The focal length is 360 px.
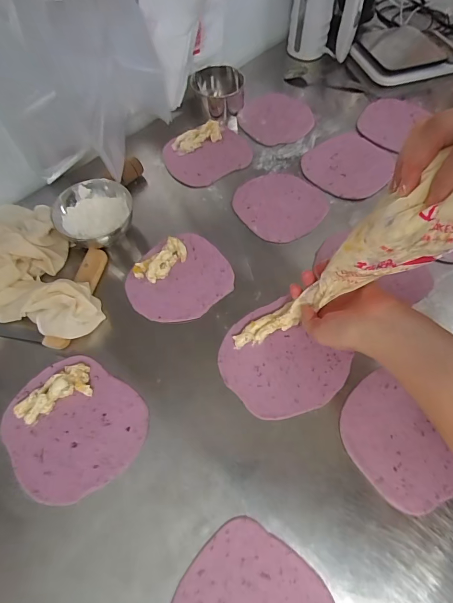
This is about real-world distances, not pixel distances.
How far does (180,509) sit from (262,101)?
0.681m

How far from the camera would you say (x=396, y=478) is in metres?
0.370

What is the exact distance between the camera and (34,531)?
0.351m

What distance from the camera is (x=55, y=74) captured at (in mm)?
476

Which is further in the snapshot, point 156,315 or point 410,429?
point 156,315

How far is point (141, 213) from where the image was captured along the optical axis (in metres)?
0.576

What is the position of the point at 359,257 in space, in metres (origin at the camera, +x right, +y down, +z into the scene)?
(0.112, -0.037, 0.299)

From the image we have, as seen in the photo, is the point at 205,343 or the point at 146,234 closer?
the point at 205,343

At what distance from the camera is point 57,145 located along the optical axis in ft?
1.730

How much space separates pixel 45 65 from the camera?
45.9cm

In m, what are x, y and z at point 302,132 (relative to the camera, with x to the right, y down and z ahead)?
(0.138, -0.306, 0.644)

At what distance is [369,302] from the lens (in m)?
0.352

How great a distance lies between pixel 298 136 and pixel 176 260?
0.341 metres

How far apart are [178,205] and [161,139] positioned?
18.2 cm

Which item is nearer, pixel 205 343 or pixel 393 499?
pixel 393 499

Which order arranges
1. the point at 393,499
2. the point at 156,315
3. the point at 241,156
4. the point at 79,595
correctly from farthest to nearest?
the point at 241,156 → the point at 156,315 → the point at 393,499 → the point at 79,595

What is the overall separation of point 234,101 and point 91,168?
285mm

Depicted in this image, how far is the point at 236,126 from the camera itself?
0.651m

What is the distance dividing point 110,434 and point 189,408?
9.2 cm

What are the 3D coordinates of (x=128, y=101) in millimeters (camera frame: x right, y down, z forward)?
(-159, -325, 577)

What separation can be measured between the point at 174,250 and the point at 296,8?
23.25 inches

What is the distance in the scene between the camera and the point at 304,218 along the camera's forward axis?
0.540 meters

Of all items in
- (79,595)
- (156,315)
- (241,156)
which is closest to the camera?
(79,595)
